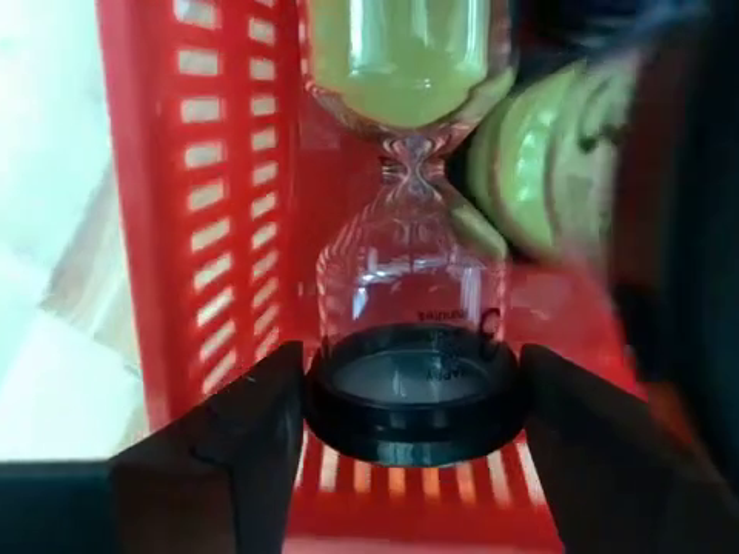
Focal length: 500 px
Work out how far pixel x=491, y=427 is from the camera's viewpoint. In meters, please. 0.083 meters.
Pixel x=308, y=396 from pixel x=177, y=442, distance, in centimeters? 3.2 centimeters.
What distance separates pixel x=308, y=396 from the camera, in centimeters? 9.2 centimeters.
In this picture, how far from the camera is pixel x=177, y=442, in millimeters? 64 millimeters.
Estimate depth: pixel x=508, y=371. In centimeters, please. 8.8 centimeters.
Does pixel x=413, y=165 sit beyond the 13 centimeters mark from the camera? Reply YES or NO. NO.
